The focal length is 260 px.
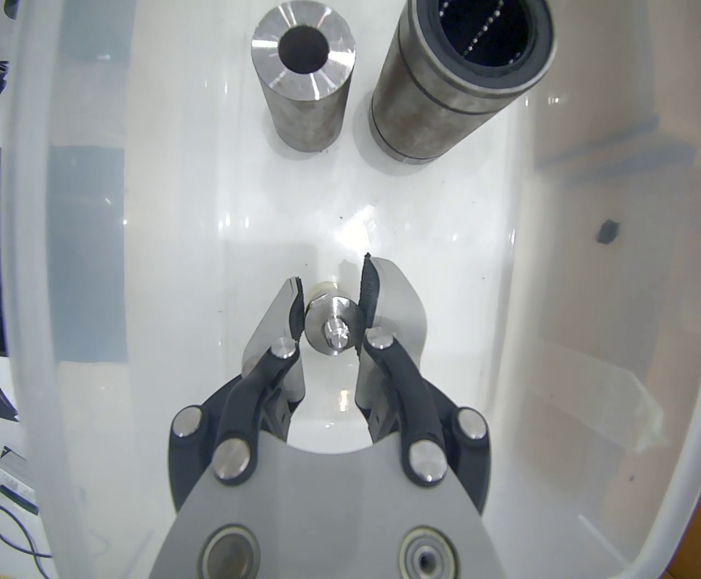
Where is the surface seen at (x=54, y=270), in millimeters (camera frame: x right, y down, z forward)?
(-161, -5, 138)

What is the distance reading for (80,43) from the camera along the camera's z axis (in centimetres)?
12.6

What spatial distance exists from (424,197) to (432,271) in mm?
43

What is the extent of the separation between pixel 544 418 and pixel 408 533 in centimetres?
14.1

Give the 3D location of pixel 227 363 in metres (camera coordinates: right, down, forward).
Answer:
(-0.067, 0.049, 0.152)

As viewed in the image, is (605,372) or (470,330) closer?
(605,372)

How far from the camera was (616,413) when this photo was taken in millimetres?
103

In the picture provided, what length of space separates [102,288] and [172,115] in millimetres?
102

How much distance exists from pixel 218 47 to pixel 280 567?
0.205 meters

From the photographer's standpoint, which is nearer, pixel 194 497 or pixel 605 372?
pixel 194 497

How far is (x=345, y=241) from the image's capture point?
0.150 metres

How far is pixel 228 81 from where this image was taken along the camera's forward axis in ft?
0.445

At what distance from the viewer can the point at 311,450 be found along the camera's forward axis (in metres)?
0.164

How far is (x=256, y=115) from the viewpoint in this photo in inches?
5.45

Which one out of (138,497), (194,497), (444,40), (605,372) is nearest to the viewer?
(194,497)

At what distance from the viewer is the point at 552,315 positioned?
5.00 inches

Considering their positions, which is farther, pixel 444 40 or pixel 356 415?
pixel 356 415

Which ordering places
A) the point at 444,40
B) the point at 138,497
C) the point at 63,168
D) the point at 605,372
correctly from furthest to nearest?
1. the point at 138,497
2. the point at 63,168
3. the point at 605,372
4. the point at 444,40

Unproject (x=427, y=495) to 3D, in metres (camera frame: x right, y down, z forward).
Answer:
(0.018, 0.044, 0.052)

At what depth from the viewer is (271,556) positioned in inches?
1.71

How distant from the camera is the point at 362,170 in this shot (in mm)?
146

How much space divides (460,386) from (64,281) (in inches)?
9.60

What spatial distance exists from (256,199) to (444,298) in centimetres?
12.3
